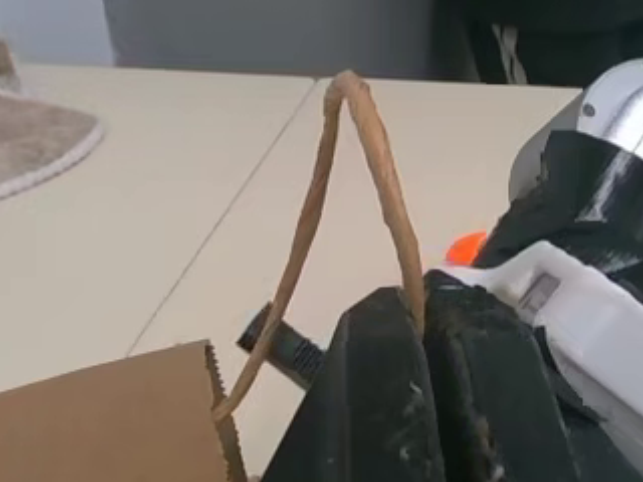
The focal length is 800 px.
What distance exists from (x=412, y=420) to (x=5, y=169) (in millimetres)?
568

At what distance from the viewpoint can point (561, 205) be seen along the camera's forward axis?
20.0 centimetres

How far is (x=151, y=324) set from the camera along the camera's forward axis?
42.4 cm

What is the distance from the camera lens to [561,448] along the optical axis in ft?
0.20

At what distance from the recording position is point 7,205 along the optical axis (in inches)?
21.65

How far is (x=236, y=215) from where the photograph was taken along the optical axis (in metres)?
0.51

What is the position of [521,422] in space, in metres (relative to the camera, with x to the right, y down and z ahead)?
(0.016, 0.015, 0.064)

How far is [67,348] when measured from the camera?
41.3cm

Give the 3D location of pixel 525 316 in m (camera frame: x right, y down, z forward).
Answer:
(0.034, 0.013, 0.131)

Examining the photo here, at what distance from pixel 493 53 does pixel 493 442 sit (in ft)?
3.32

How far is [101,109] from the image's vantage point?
2.234ft

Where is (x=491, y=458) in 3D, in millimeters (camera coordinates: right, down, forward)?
(13, 17, 61)

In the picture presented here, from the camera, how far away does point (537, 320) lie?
0.13 metres

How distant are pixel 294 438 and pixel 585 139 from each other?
0.537 ft

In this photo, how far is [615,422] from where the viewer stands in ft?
0.40
